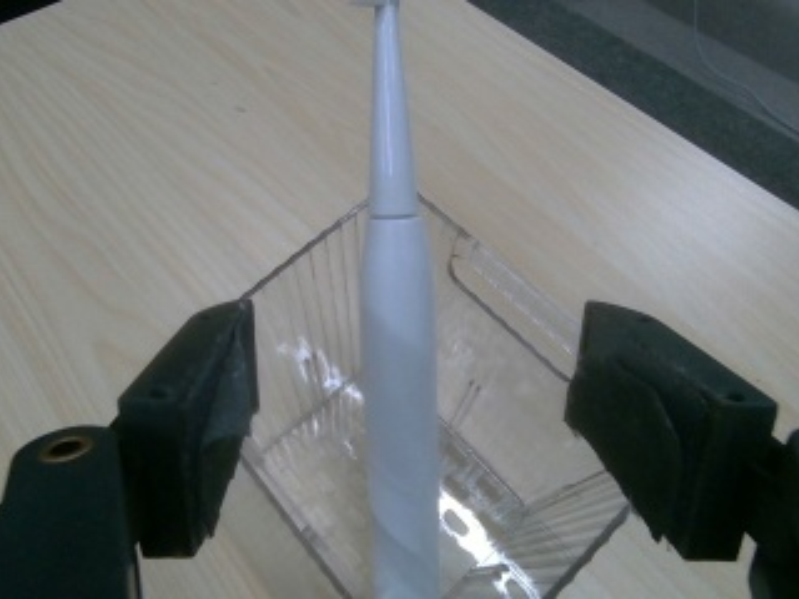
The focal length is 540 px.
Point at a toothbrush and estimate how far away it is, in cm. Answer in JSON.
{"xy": [398, 318], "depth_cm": 16.1}
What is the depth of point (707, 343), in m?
0.276
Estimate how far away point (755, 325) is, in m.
0.281
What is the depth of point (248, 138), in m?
0.342
